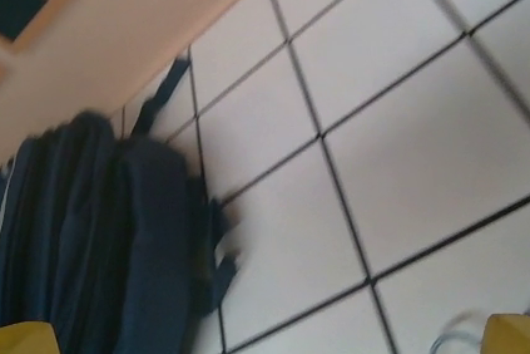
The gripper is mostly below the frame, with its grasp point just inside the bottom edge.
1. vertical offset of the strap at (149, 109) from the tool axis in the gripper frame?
0.091 metres down.
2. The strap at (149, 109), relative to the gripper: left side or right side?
Left.
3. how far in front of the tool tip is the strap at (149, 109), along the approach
0.370 metres.
